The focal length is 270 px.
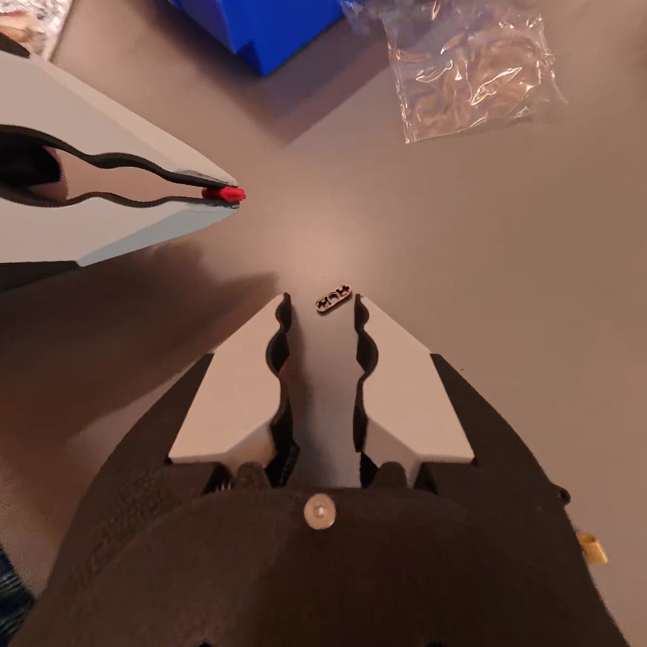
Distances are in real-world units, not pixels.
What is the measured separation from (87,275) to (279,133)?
0.157 meters

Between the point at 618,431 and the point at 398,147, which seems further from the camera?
the point at 398,147

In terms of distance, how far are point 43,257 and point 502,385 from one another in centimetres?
20.4

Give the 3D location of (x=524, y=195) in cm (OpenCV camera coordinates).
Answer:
(11.9, -7.6, 16.2)

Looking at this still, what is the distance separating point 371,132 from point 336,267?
0.098 m

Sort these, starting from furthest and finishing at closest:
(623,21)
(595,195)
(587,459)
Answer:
(623,21) > (595,195) > (587,459)

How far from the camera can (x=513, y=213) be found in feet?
0.525

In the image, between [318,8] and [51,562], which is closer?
[51,562]

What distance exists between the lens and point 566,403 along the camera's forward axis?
13.6cm

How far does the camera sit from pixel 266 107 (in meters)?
0.191

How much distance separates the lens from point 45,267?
9.6cm

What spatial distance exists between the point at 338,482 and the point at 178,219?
0.141 metres

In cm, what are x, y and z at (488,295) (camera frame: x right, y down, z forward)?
(9.2, -1.6, 15.1)

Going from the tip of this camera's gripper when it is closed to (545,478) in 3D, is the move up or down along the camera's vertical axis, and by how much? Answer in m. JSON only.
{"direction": "down", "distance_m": 0.048}

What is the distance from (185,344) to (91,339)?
2.35 inches

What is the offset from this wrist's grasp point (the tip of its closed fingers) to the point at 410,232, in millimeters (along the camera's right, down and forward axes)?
(52, -40, 10)

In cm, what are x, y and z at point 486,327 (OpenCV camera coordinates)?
(8.9, 0.2, 14.7)

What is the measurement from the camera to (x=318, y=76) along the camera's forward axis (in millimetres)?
193

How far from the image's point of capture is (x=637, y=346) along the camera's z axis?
139 mm

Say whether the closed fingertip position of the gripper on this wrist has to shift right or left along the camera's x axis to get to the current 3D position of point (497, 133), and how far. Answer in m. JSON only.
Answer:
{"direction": "right", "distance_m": 0.110}

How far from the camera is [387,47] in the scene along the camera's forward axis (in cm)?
19.3

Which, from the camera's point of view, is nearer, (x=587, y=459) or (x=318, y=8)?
(x=587, y=459)

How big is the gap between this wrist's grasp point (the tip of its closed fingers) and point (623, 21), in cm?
27.5

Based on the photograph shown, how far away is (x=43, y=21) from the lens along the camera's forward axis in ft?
0.745

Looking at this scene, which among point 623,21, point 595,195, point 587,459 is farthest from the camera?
point 623,21

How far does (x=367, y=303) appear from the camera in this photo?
12.3 cm

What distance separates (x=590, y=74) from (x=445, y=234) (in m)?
0.147
